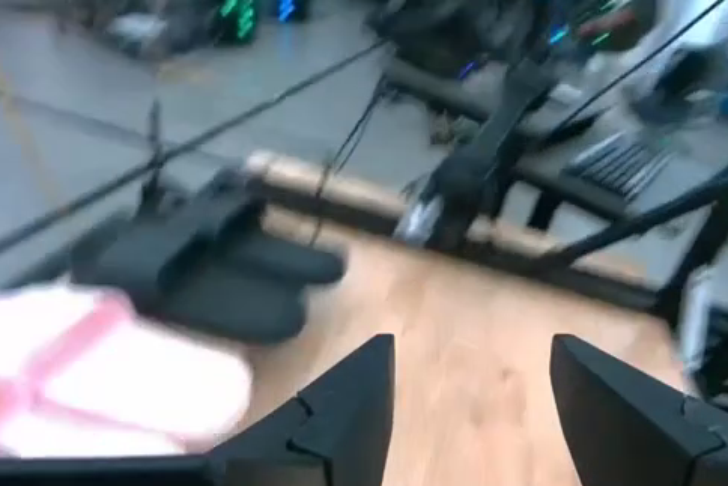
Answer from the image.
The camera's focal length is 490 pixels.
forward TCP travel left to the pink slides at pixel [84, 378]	0.22m
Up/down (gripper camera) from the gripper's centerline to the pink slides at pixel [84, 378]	down
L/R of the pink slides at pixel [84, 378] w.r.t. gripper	left
